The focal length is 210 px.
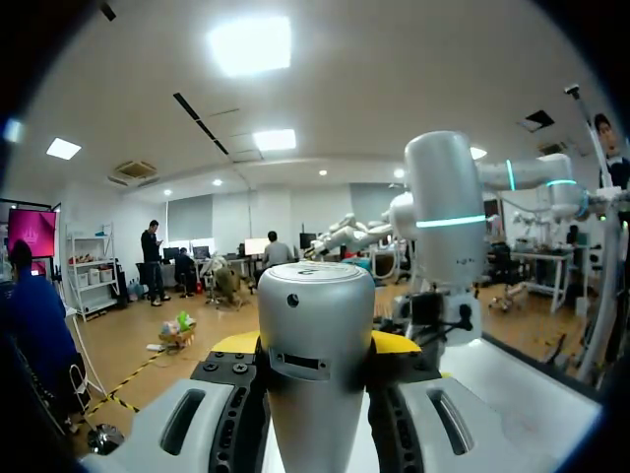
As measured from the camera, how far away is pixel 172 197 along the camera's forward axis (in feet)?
14.090

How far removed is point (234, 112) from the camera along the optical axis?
194.0cm

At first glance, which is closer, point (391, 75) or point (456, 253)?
point (456, 253)

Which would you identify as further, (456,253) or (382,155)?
(382,155)

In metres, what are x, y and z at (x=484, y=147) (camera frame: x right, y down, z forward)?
(3.056, -1.798, 2.647)

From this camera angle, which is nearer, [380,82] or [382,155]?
[380,82]

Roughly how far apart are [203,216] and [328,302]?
5369 mm

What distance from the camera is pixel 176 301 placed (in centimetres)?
352.1

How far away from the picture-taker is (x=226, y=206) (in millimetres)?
4638

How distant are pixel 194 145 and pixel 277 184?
96.81 inches

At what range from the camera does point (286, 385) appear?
0.072 m

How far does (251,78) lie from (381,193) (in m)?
4.037

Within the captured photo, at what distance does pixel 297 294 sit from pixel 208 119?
276.3cm

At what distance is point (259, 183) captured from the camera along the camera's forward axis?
4643 millimetres

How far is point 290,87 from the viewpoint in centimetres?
165.5

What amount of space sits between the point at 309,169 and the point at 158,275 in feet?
12.765

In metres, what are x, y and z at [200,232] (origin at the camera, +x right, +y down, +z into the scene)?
(-2.940, -0.298, 4.522)

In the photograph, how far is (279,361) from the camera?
7.4cm

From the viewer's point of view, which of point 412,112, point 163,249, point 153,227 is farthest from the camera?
point 163,249

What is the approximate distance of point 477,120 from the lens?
6.263ft

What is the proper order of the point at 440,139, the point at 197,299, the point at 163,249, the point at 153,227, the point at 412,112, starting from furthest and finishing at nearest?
the point at 163,249, the point at 197,299, the point at 153,227, the point at 412,112, the point at 440,139

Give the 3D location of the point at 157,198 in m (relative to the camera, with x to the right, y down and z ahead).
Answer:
(-4.162, -1.165, 4.033)

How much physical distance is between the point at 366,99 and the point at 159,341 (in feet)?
12.367
